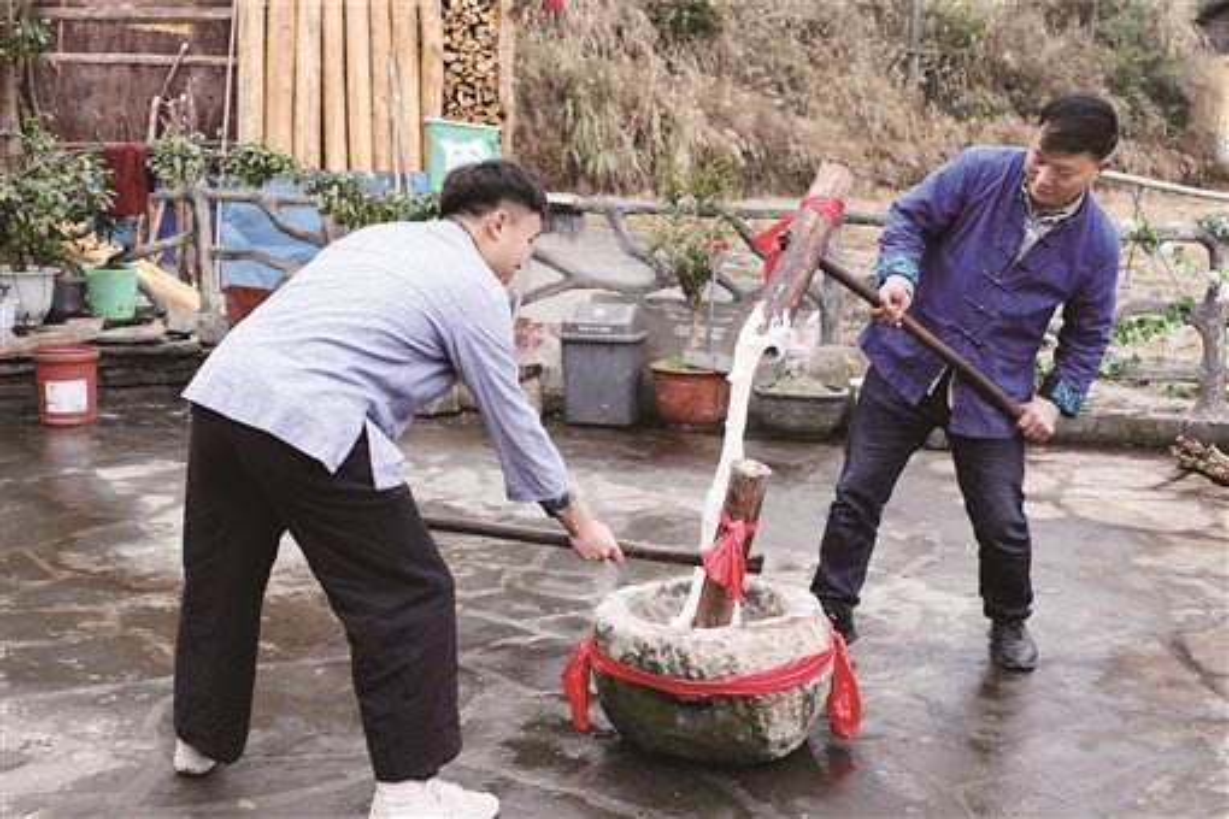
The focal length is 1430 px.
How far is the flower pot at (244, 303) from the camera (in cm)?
980.1
